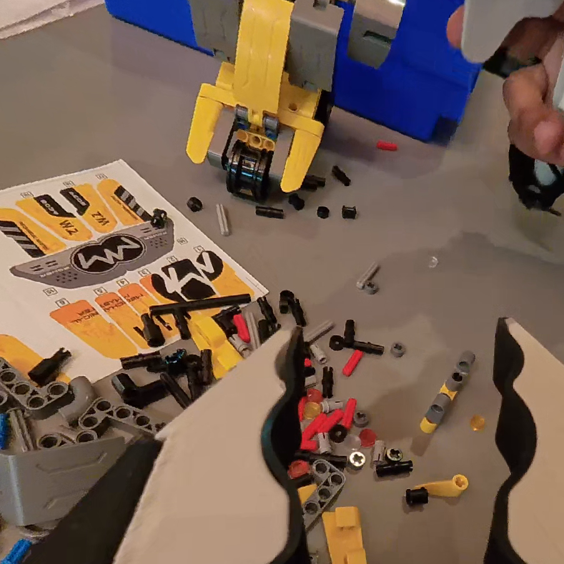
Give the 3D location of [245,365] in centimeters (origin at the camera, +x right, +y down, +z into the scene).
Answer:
(-0.7, 2.0, 11.7)

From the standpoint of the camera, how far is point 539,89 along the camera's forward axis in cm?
26.0

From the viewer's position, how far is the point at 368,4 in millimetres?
281

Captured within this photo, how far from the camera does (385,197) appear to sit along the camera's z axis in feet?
1.180

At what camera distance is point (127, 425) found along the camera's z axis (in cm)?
20.9

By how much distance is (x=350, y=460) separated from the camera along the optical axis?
0.205 meters

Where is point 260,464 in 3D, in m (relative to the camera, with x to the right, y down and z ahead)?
(-0.004, 0.032, 0.085)

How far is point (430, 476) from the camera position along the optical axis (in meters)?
0.206

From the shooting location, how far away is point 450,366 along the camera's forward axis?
254mm

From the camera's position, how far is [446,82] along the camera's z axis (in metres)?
0.381

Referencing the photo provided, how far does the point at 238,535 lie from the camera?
0.072 metres
